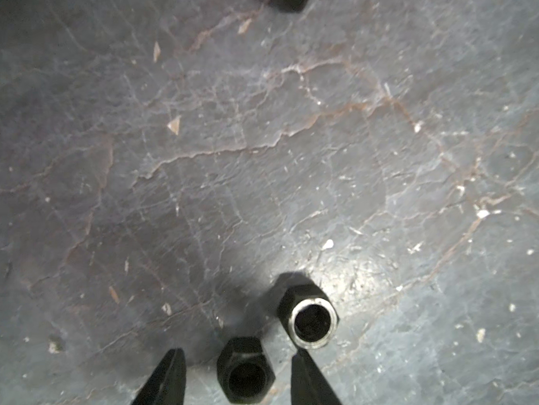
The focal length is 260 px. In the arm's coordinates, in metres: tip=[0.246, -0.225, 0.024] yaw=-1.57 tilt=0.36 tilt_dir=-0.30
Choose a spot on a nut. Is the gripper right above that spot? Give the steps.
Nut: pixel (245, 378)
Where the gripper would land: (231, 357)
Offset right in the image: about 0.006 m
Offset up in the image: about -0.011 m
Image right, in the arm's axes = (cos(yaw), sin(yaw)) = (cos(-1.57), sin(-1.57)) = (0.001, -1.000)
Image up, in the arm's axes = (-sin(yaw), cos(yaw)) = (1.000, 0.001)
Move = offset right * image right + offset up * image up = 0.006 * (0.001, -1.000) + (-0.011) * (1.000, 0.001) = (-0.011, -0.006) m
New position = tip + move = (0.246, -0.225) + (-0.011, -0.006) = (0.235, -0.231) m
Length of the move = sqrt((-0.011)^2 + (-0.006)^2) = 0.013 m
Lined up (within 0.02 m)? 0.013 < 0.02, so yes
